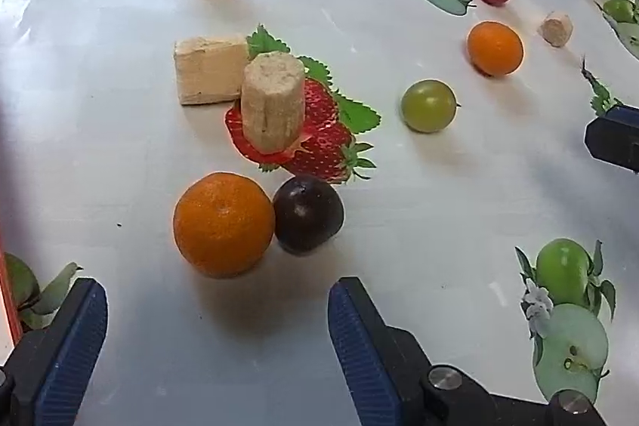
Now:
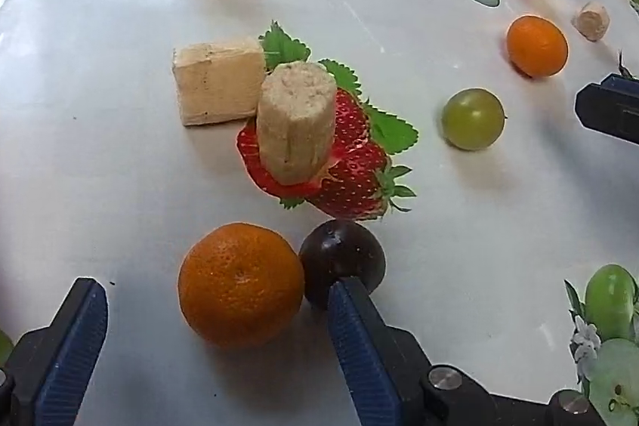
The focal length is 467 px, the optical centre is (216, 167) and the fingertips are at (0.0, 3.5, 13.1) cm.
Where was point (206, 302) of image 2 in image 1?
[193, 227]
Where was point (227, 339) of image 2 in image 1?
[210, 261]
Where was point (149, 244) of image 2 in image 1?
[152, 195]
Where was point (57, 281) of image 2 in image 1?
[74, 222]
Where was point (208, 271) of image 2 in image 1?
[196, 203]
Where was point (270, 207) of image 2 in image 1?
[250, 170]
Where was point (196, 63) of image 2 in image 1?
[193, 52]
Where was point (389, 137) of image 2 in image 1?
[354, 120]
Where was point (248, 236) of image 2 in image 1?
[230, 179]
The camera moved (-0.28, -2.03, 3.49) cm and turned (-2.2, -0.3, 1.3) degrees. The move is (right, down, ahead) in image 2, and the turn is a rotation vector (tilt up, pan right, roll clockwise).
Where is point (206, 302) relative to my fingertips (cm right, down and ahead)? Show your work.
Same point in image 1: (193, 227)
Lens distortion: small
Without the rotation = (193, 227) rotated by (2.2, 0.3, -1.3) degrees = (197, 209)
Disparity in y = 209 - 302 = -93 px
Pixels from centre = 209 - 167 = 42 px
Depth = (focal length * move down - pixels from centre * move ahead) / disparity = (467 * (-2.03) - 42 * 3.49) / (-93) = (-948.01 - 146.58) / (-93) = -1094.59 / (-93) = 11.8 cm
Right of the camera = (x - centre x) * depth / focal length = (206 - 216) * 11.8 / 467 = -0.3 cm
Down from the camera = (y - centre y) * depth / focal length = (302 - 167) * 11.8 / 467 = 3.4 cm
Offset = (right, down, depth) - fingertips = (-0.3, 3.4, 11.8) - (0.0, 3.5, 13.1) = (-0.3, -0.1, -1.3) cm
Between the fingers? yes
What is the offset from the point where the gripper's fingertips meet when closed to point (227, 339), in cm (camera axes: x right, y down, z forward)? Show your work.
Same point in image 1: (210, 261)
Lens distortion: small
Without the rotation = (210, 261) rotated by (2.2, 0.3, -1.3) degrees = (214, 243)
Disparity in y = 243 - 339 = -96 px
Pixels from centre = 243 - 167 = 76 px
Depth = (focal length * move down - pixels from centre * move ahead) / disparity = (467 * (-2.03) - 76 * 3.49) / (-96) = (-948.01 - 265.24) / (-96) = -1213.25 / (-96) = 12.6 cm
Right of the camera ≈ 0.3 cm
Down from the camera ≈ 4.9 cm
Offset = (right, down, depth) - fingertips = (0.3, 4.9, 12.6) - (0.0, 3.5, 13.1) = (0.3, 1.4, -0.5) cm
Between the fingers? maybe
